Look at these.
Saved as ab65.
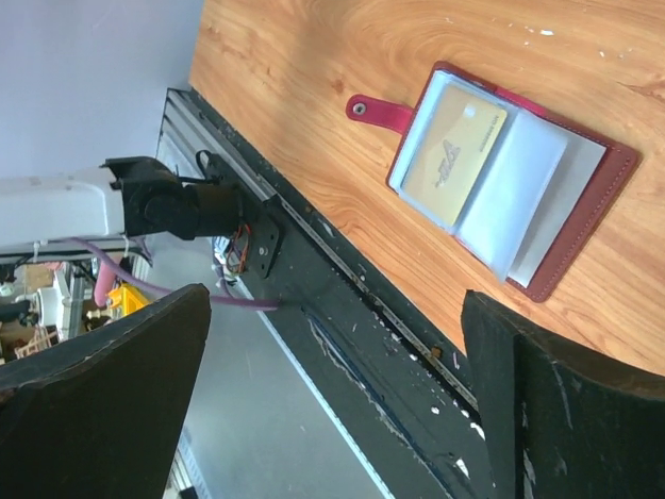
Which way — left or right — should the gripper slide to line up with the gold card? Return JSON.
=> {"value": "right"}
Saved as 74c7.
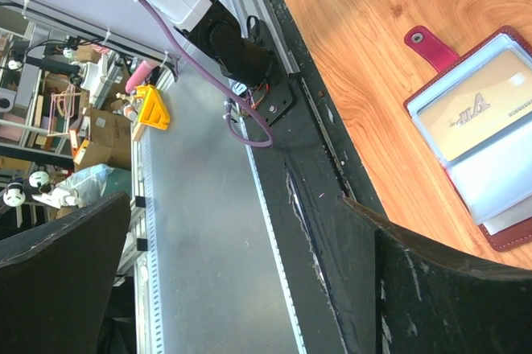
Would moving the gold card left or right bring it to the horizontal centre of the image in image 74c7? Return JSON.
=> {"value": "left"}
